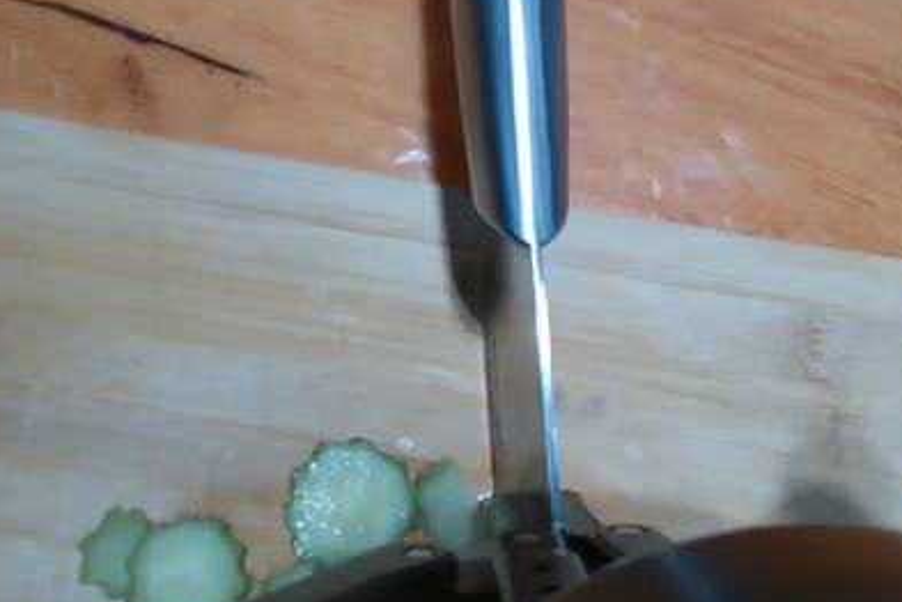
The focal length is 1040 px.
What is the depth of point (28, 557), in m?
0.275
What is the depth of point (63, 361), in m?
0.281
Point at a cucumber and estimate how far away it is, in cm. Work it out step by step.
Location: (352, 499)
Edge pixels: (286, 518), (406, 478)
Span in the image = sqrt((406 - 286)^2 + (518 - 478)^2) = 126 px
True span ≈ 3.2 cm
Distance from the camera = focal length * true span / span in the image = 1040 * 3.2 / 126 = 26.4 cm
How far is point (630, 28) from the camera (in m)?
0.303
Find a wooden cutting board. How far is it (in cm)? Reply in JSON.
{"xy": [111, 309], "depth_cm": 28.3}
